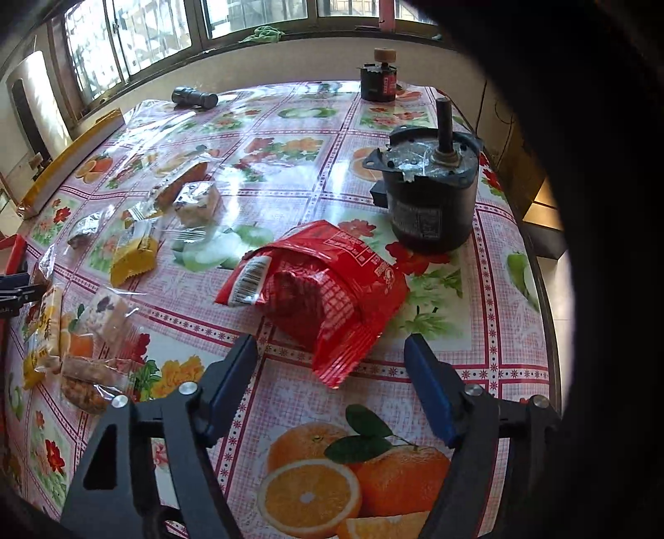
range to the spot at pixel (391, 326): 130 millimetres
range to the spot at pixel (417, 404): 105 millimetres
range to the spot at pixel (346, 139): 248 millimetres
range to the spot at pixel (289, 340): 129 millimetres
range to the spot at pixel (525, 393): 91 millimetres
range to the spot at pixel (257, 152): 244 millimetres
